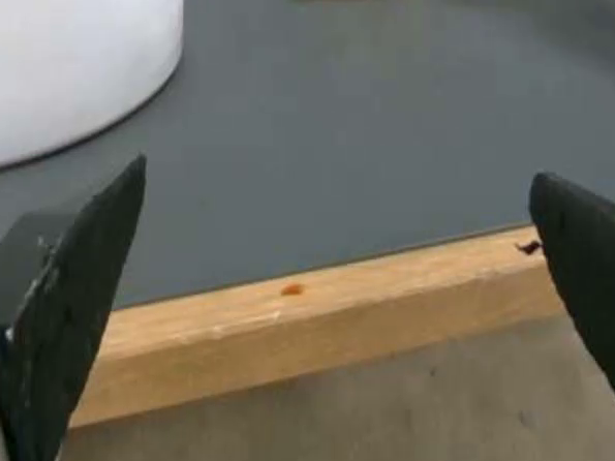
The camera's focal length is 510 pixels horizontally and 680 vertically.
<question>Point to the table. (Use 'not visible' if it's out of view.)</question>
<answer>(236, 323)</answer>
